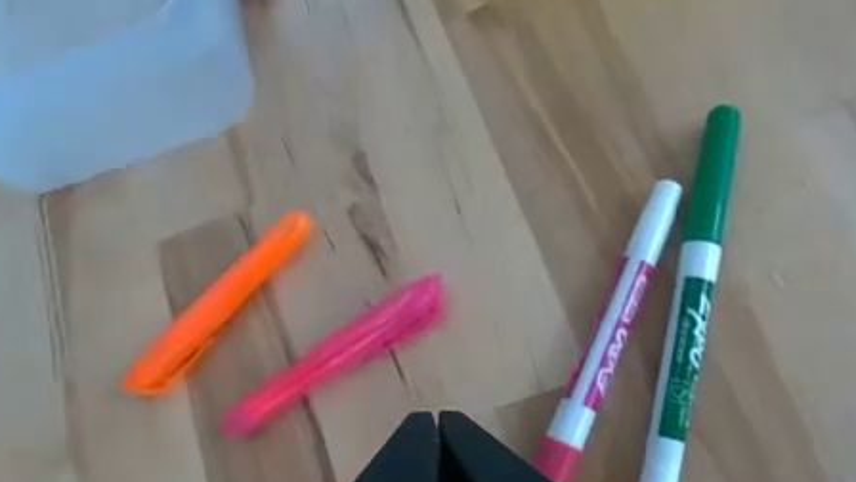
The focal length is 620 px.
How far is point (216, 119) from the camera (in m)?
0.237
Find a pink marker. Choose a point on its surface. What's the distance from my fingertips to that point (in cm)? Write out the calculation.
Where the fingertips would meet: at (439, 438), depth ≈ 10.9 cm
Pink marker: at (335, 354), depth ≈ 20.5 cm
Ahead = object depth − fingertip depth = 20.5 − 10.9 = 9.6 cm
Right of the fingertips ≈ -2.5 cm
Down from the fingertips ≈ -1.1 cm
Total distance = √(ahead² + right² + down²) = √(9.6² + (-2.5)² + (-1.1)²) = 10.0 cm
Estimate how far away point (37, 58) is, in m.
0.274
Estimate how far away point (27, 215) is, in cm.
25.6
